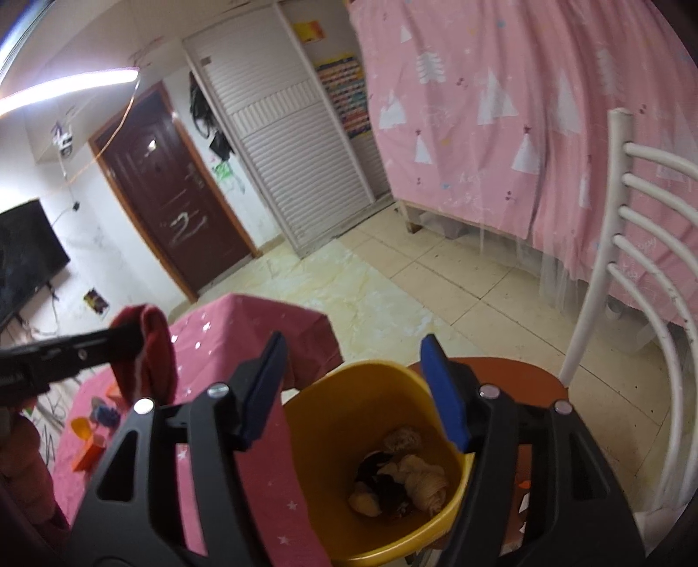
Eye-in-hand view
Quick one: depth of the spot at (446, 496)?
28.1 centimeters
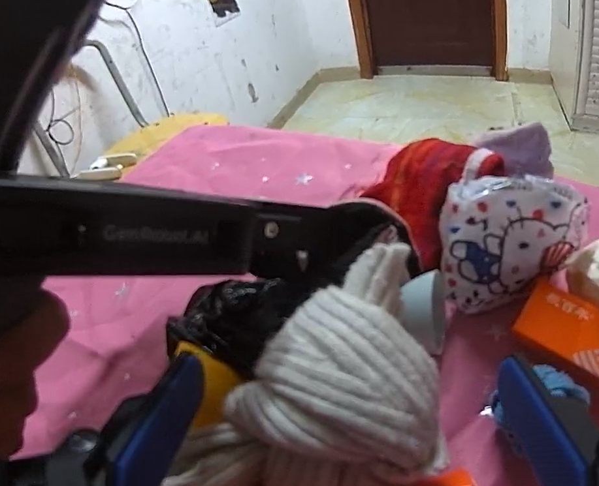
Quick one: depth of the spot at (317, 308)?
11.1 centimeters
